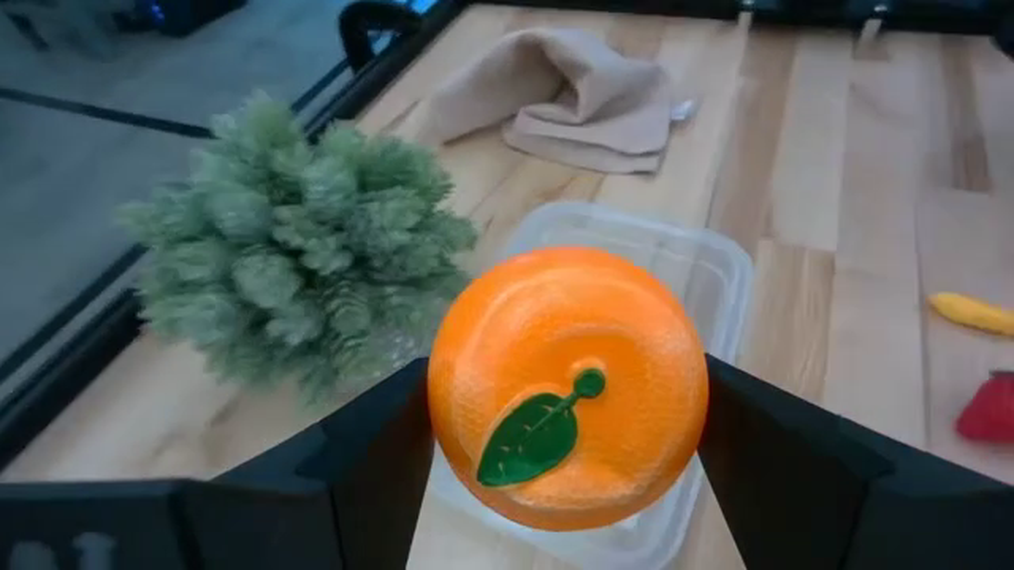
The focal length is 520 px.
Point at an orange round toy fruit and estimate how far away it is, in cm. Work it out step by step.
Location: (567, 371)
Endpoints: (567, 247), (567, 529)
Span in pixels = 529 - 247 = 282 px
Physical span ~ 4.8 cm
Distance from the camera = focal length * physical span / span in pixels = 520 * 4.8 / 282 = 8.9 cm
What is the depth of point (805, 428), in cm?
7.1
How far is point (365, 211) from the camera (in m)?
0.20
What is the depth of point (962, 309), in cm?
27.1
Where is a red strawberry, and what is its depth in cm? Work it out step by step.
Location: (987, 417)
Endpoints: (984, 383), (984, 440)
Span in pixels = 440 - 383 = 57 px
Physical span ~ 2.6 cm
Distance from the camera = focal length * physical span / span in pixels = 520 * 2.6 / 57 = 23.7 cm
